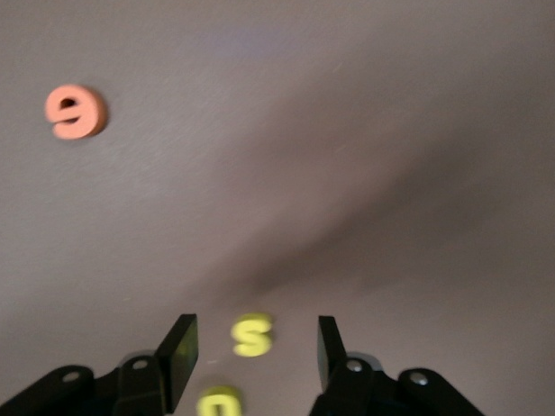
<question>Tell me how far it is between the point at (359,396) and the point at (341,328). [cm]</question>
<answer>11.8 cm</answer>
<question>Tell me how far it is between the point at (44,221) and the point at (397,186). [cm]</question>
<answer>20.0 cm</answer>
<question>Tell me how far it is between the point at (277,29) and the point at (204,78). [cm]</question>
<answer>4.4 cm</answer>
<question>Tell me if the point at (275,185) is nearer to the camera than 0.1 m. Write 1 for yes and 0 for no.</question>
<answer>0</answer>
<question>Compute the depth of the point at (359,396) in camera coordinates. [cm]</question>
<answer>9.6 cm</answer>
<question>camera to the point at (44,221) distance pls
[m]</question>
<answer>0.199 m</answer>
